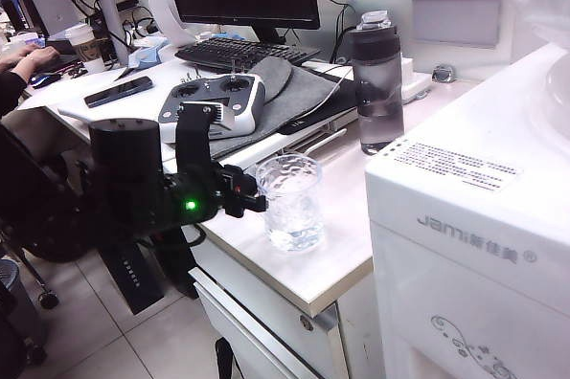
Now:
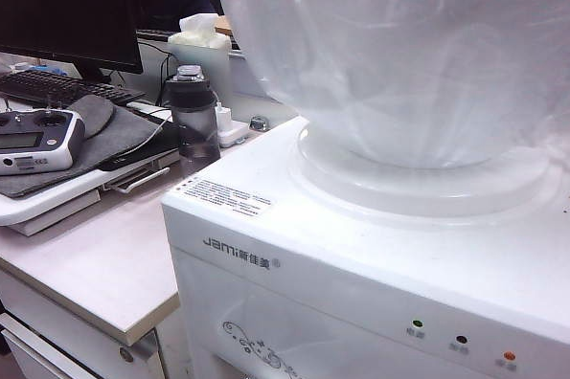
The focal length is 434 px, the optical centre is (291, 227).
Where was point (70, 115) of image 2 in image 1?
[252, 78]
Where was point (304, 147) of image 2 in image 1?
[557, 93]
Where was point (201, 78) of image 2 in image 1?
[388, 23]
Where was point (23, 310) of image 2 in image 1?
[210, 265]
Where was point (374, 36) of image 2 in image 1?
out of view
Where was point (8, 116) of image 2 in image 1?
[198, 83]
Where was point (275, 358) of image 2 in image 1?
[504, 370]
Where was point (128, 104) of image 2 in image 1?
[303, 64]
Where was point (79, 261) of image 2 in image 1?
[262, 226]
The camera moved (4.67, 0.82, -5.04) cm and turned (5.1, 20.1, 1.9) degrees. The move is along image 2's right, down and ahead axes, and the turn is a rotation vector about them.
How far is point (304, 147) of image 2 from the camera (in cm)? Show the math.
In image 1: (557, 93)
Lens distortion: small
With the camera's turn undone = (557, 93) rotated by (-5.1, -20.1, -1.9) degrees = (372, 144)
Shift in x = 372 - 304 = 68 px
Pixels from centre = 372 - 291 = 81 px
Depth = (focal length * move right - pixels from centre * move ahead) / shift = (434 * 4.67 - 81 * (-5.04)) / 68 = (2026.78 - (-408.24)) / 68 = 2435.02 / 68 = 35.8 cm
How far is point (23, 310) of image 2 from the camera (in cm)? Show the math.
In image 1: (210, 265)
Lens distortion: small
With the camera's turn undone = (210, 265) rotated by (-5.1, -20.1, -1.9) degrees = (33, 319)
Shift in x = 33 - 23 = 10 px
Pixels from centre = 33 - 291 = -258 px
Depth = (focal length * move right - pixels from centre * move ahead) / shift = (434 * 4.67 - (-258) * (-5.04)) / 10 = (2026.78 - 1300.32) / 10 = 726.46 / 10 = 72.6 cm
